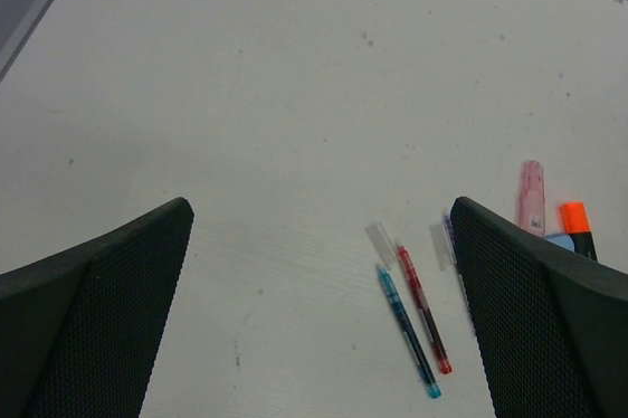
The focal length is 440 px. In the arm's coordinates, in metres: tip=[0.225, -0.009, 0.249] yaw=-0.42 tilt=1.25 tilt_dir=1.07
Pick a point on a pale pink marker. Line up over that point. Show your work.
Pale pink marker: at (530, 219)
Going straight down, the gripper lands at: (255, 295)
Offset right in the picture ~ 0.277 m
Offset up in the picture ~ 0.080 m
Picture right, in the arm's axes = (cos(yaw), sin(yaw)) = (cos(-0.42), sin(-0.42)) = (0.913, -0.408)
Picture up, in the arm's axes = (-sin(yaw), cos(yaw)) = (0.408, 0.913)
Move = offset right * picture right + offset up * picture up = 0.277 * (0.913, -0.408) + 0.080 * (0.408, 0.913) = (0.286, -0.040) m
Target = tip + move = (0.225, -0.009) + (0.286, -0.040) = (0.511, -0.049) m
Distance to move = sqrt(0.286**2 + (-0.040)**2) = 0.289 m
Lined up before the move (within 0.02 m)? 0.289 >= 0.02, so no
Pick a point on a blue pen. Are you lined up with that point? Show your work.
Blue pen: at (389, 287)
Going straight down, the gripper lands at: (255, 295)
Offset right in the picture ~ 0.117 m
Offset up in the picture ~ 0.008 m
Picture right, in the arm's axes = (cos(yaw), sin(yaw)) = (cos(-0.42), sin(-0.42)) = (0.913, -0.408)
Picture up, in the arm's axes = (-sin(yaw), cos(yaw)) = (0.408, 0.913)
Move = offset right * picture right + offset up * picture up = 0.117 * (0.913, -0.408) + 0.008 * (0.408, 0.913) = (0.110, -0.040) m
Target = tip + move = (0.225, -0.009) + (0.110, -0.040) = (0.335, -0.049) m
Distance to move = sqrt(0.110**2 + (-0.040)**2) = 0.117 m
Lined up (within 0.02 m)? 0.117 >= 0.02, so no
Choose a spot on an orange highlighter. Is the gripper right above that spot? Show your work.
Orange highlighter: at (572, 211)
Going straight down, the gripper lands at: (255, 295)
Offset right in the picture ~ 0.330 m
Offset up in the picture ~ 0.092 m
Picture right, in the arm's axes = (cos(yaw), sin(yaw)) = (cos(-0.42), sin(-0.42)) = (0.913, -0.408)
Picture up, in the arm's axes = (-sin(yaw), cos(yaw)) = (0.408, 0.913)
Move = offset right * picture right + offset up * picture up = 0.330 * (0.913, -0.408) + 0.092 * (0.408, 0.913) = (0.339, -0.051) m
Target = tip + move = (0.225, -0.009) + (0.339, -0.051) = (0.564, -0.060) m
Distance to move = sqrt(0.339**2 + (-0.051)**2) = 0.343 m
Lined up (within 0.02 m)? 0.343 >= 0.02, so no
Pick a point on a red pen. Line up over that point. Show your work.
Red pen: at (411, 275)
Going straight down, the gripper lands at: (255, 295)
Offset right in the picture ~ 0.140 m
Offset up in the picture ~ 0.021 m
Picture right, in the arm's axes = (cos(yaw), sin(yaw)) = (cos(-0.42), sin(-0.42)) = (0.913, -0.408)
Picture up, in the arm's axes = (-sin(yaw), cos(yaw)) = (0.408, 0.913)
Move = offset right * picture right + offset up * picture up = 0.140 * (0.913, -0.408) + 0.021 * (0.408, 0.913) = (0.136, -0.038) m
Target = tip + move = (0.225, -0.009) + (0.136, -0.038) = (0.361, -0.047) m
Distance to move = sqrt(0.136**2 + (-0.038)**2) = 0.141 m
Lined up before the move (within 0.02 m)? 0.141 >= 0.02, so no
